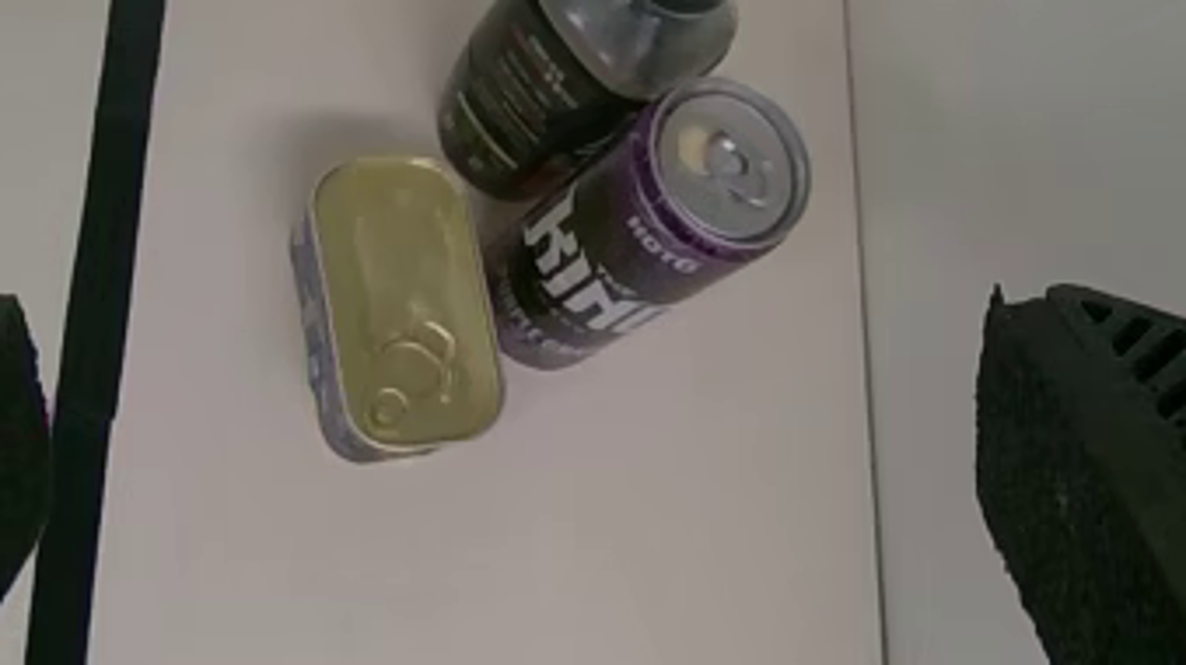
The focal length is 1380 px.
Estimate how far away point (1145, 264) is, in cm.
45.6
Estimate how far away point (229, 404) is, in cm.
47.3
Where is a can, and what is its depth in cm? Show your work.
Pixel: (704, 183)
Opposite edges: (602, 157), (684, 299)
Size in pixels = √((684 − 602)² + (299 − 157)²) = 164 px
Real size ≈ 5.1 cm
Depth = focal length × real size ÷ size in pixels = 1380 × 5.1 ÷ 164 = 42.9 cm
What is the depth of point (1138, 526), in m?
0.083
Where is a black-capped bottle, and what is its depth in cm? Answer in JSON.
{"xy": [613, 15], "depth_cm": 43.0}
